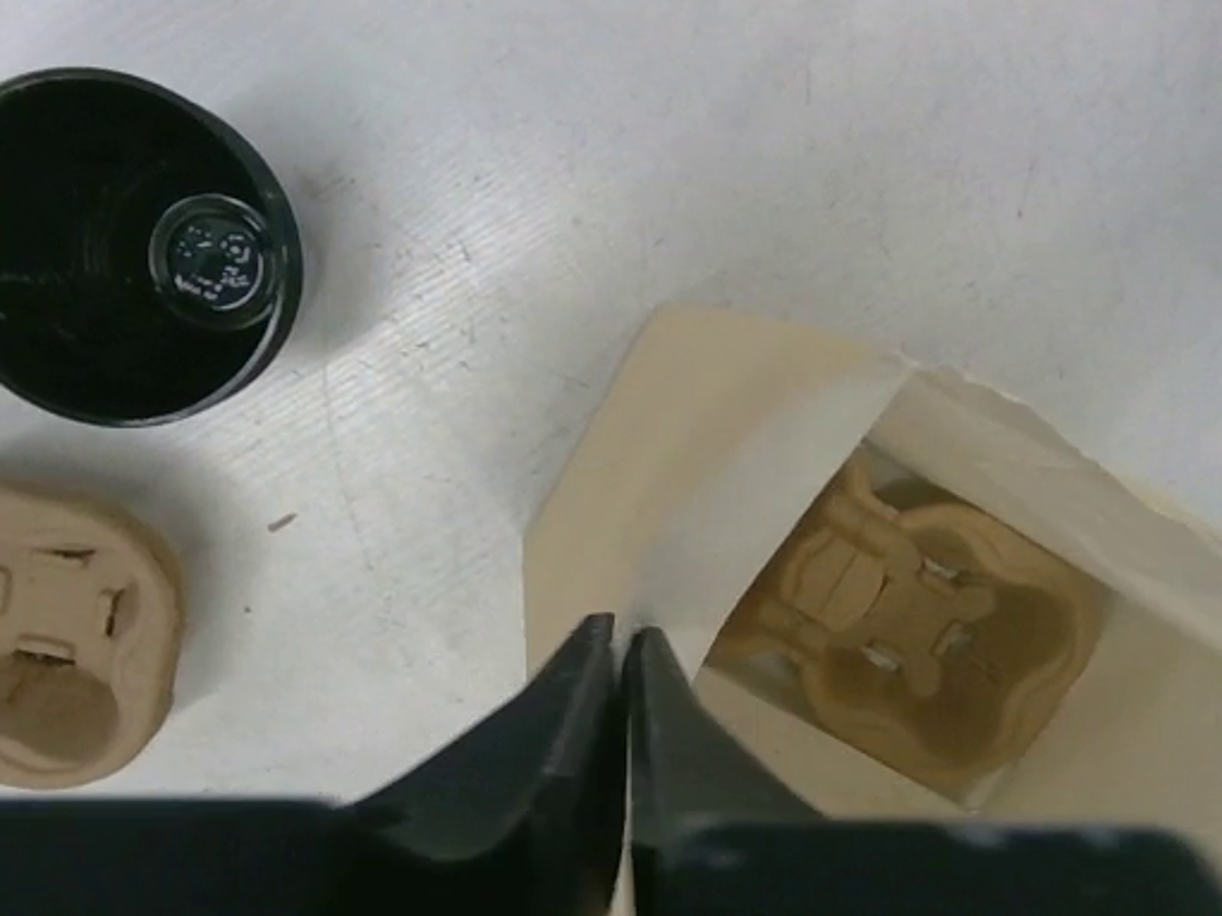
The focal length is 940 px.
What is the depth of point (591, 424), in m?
0.371
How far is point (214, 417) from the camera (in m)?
0.359
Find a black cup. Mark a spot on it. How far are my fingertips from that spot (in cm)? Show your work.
Where the fingertips would meet: at (623, 643), depth ≈ 14.9 cm
Black cup: at (111, 237), depth ≈ 30.8 cm
Forward = object depth - fingertip depth = 30.8 - 14.9 = 15.9 cm
Right of the fingertips ≈ -17.5 cm
Down from the fingertips ≈ -11.5 cm
Straight-line distance = √(forward² + right² + down²) = √(15.9² + (-17.5)² + (-11.5)²) = 26.3 cm
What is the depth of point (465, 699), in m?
0.404
